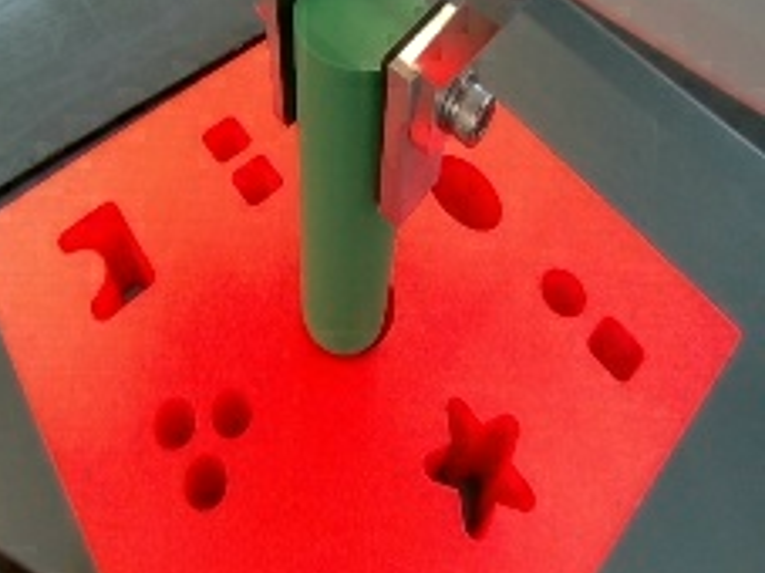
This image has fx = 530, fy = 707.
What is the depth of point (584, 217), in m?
0.230
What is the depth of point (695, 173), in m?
0.312
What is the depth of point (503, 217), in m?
0.228
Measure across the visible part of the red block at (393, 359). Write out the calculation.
Physical span ~ 22.7 cm
Edge pixels: (92, 551), (618, 217)
Span in the image = sqrt((618 - 92)**2 + (551 - 217)**2) = 623 px
